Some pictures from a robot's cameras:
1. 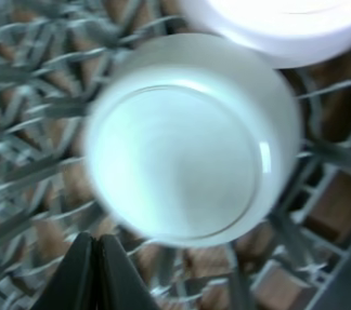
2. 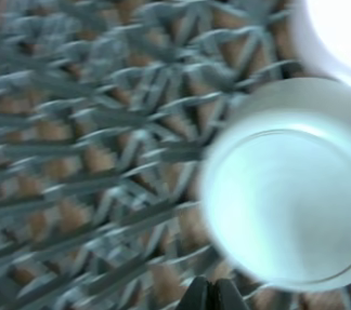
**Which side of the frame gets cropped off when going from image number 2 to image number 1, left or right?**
Left

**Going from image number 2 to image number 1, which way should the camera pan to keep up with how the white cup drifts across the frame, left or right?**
Left

